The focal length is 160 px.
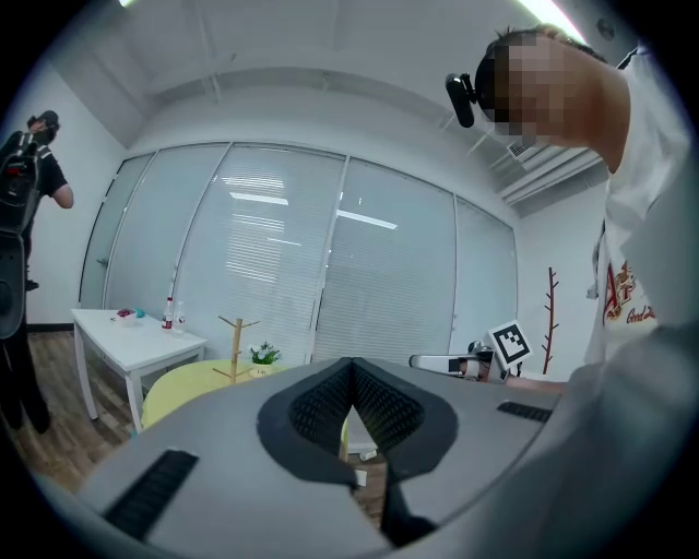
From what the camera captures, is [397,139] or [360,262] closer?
[360,262]

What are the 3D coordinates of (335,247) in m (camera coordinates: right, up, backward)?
(-0.091, 0.210, -1.126)

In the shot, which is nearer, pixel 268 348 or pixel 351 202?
pixel 268 348

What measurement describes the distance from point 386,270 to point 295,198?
0.85 m

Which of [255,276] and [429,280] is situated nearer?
[255,276]

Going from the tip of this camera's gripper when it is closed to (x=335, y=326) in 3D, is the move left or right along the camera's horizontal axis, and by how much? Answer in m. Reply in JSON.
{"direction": "left", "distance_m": 0.094}

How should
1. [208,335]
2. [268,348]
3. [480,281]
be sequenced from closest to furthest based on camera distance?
[268,348] < [208,335] < [480,281]

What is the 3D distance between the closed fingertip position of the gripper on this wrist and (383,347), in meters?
1.10

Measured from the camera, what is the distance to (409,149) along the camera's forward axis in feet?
4.52

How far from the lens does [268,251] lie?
41.14 inches

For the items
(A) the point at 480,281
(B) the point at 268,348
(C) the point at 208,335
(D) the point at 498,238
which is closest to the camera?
(B) the point at 268,348

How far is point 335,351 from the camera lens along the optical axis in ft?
3.40

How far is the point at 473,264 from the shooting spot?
1336 millimetres

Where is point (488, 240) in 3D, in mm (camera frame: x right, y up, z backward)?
(1492, 393, -1432)

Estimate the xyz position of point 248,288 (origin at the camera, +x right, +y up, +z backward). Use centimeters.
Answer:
(-66.5, -7.5, -99.3)

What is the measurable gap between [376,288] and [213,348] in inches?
47.96

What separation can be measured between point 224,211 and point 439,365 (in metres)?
1.48

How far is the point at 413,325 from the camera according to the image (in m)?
1.15

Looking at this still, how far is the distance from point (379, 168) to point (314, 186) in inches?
23.93

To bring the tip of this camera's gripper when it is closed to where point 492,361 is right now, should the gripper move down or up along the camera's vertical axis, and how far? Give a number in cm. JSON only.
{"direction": "down", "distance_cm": 6.9}

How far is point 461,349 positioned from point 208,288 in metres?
2.04

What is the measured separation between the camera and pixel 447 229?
1324mm

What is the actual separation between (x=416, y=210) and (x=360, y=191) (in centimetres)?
49.7

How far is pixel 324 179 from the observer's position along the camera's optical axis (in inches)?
46.62

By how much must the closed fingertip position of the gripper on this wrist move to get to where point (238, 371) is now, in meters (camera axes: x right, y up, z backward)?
(-0.587, -0.443, -0.592)

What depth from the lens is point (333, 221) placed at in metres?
1.14

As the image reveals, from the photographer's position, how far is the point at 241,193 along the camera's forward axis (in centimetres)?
105.2
